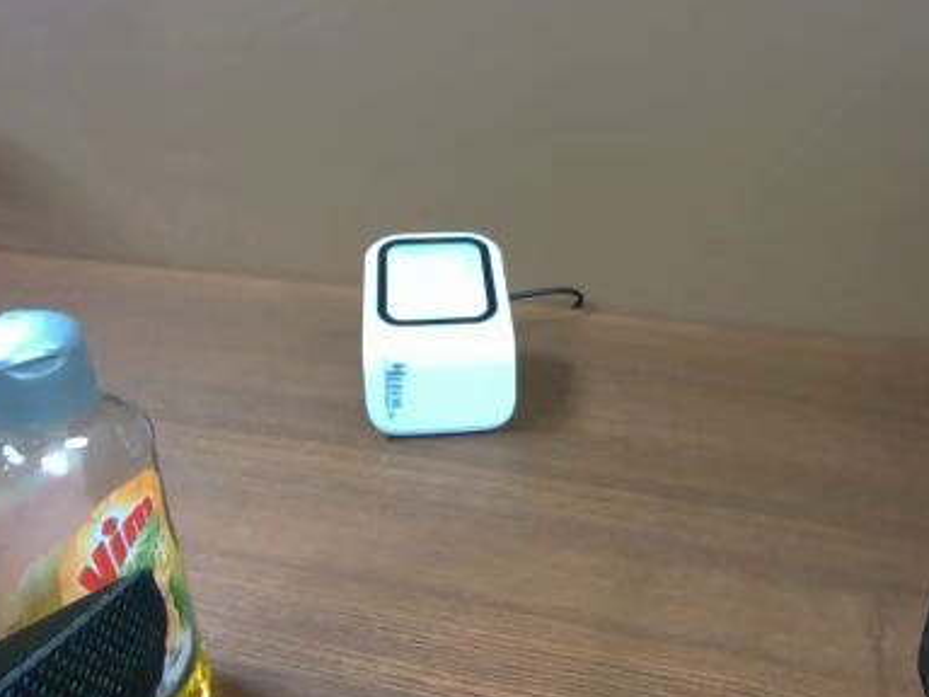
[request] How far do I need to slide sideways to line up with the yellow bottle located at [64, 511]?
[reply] Left 14.2 cm.
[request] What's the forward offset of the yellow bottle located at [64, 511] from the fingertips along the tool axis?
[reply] 11.3 cm.
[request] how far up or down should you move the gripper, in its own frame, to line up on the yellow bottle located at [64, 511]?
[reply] Down 7.3 cm.
